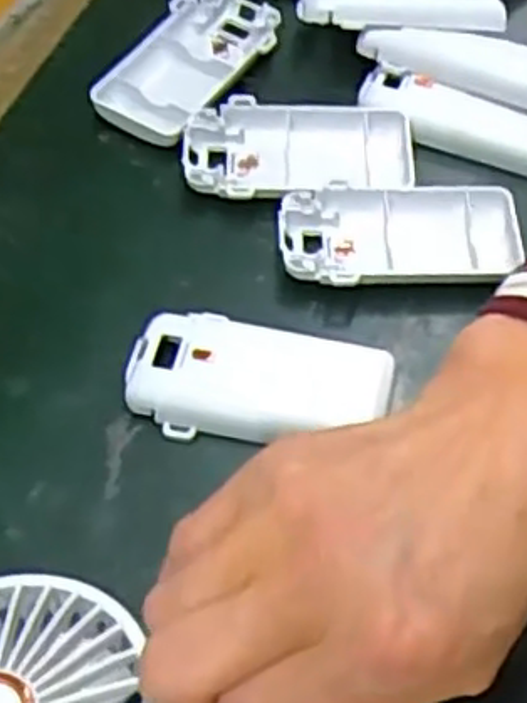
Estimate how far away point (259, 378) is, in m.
0.360
